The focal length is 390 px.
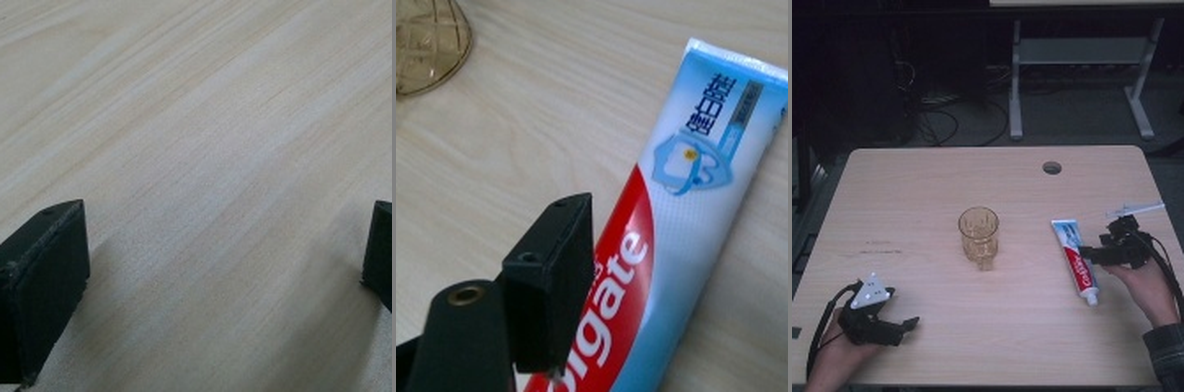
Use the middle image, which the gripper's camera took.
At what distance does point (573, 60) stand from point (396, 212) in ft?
0.40

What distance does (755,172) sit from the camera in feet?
0.50

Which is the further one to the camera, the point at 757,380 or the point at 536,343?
the point at 757,380

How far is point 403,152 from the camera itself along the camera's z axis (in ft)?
0.75

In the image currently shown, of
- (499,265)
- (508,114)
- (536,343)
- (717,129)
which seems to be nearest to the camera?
(536,343)

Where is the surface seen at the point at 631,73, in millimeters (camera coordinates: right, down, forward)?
(22, -66, 205)

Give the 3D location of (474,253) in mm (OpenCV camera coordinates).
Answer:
(-53, 27, 190)

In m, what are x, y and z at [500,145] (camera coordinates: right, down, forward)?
(-0.046, -0.026, 0.211)

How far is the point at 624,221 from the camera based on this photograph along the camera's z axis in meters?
0.14

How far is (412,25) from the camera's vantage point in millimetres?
211

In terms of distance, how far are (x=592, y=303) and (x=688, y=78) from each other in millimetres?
106

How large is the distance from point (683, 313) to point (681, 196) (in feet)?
0.14

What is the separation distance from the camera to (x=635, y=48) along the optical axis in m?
0.21

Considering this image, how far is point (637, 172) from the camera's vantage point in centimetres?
15.2

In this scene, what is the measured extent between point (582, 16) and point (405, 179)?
5.31 inches

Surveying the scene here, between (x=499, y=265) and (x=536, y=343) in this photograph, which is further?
(x=499, y=265)

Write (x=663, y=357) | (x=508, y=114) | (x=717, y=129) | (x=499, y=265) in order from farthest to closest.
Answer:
(x=508, y=114) > (x=499, y=265) > (x=717, y=129) > (x=663, y=357)

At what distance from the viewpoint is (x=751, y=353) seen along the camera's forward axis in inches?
5.36

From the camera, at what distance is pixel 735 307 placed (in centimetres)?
14.4

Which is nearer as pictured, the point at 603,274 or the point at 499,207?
the point at 603,274

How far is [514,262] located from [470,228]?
0.430 feet

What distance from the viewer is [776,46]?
185mm

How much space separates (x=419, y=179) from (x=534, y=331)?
0.17 metres
